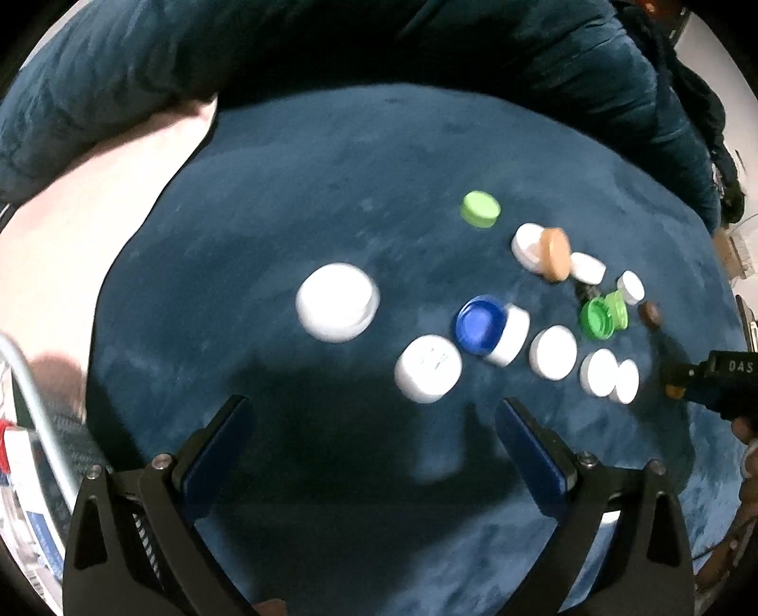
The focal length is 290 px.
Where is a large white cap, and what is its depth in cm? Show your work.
Position in the image: (430, 366)
Edges: (405, 394), (451, 342)
Apparent span = √((451 - 405)² + (394 - 342)²) = 69 px
Actual span ≈ 3.5 cm
Depth = focal length · actual span / apparent span = 290 · 3.5 / 69 = 14.7 cm
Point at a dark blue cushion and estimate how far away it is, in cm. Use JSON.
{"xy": [361, 499], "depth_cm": 12.3}
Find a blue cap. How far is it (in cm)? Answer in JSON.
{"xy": [480, 321], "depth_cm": 15.6}
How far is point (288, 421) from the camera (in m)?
0.135
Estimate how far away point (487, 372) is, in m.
0.153
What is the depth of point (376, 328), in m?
0.159
